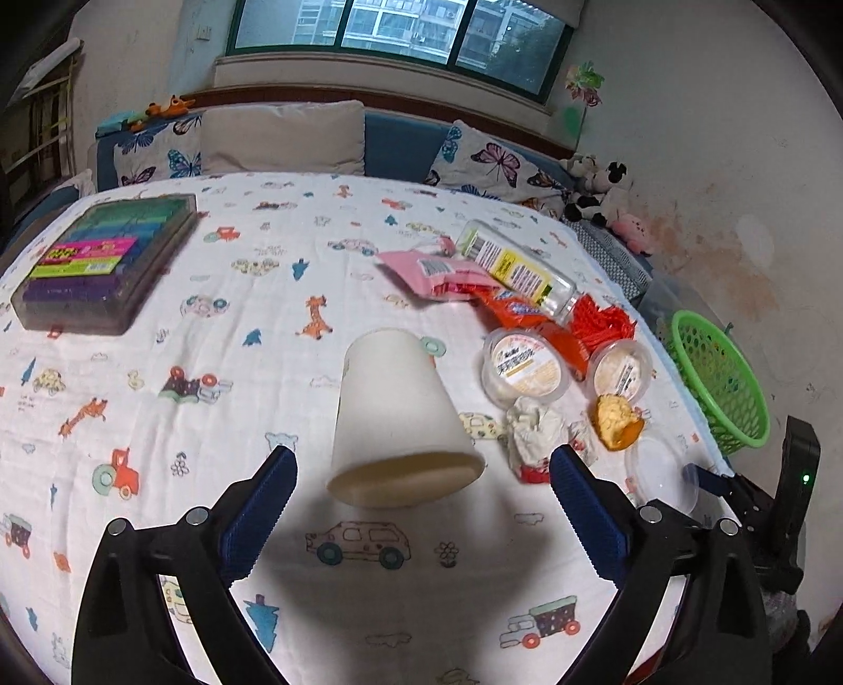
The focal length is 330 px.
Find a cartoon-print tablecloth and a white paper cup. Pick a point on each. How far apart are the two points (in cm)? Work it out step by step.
Cartoon-print tablecloth: at (158, 369), depth ≈ 17.8 cm
White paper cup: at (401, 417), depth ≈ 13.6 cm
Offset across the image ≈ 18.1 cm
Depth offset = 17.8 − 13.6 = 4.2 cm
Straight-line distance = √(offset across the image² + depth offset²) = √(18.1² + 4.2²) = 18.6 cm
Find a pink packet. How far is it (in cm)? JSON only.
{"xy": [430, 272], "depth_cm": 27.5}
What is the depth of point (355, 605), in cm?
12.5
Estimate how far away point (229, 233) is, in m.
0.304
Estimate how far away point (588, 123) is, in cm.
122.7
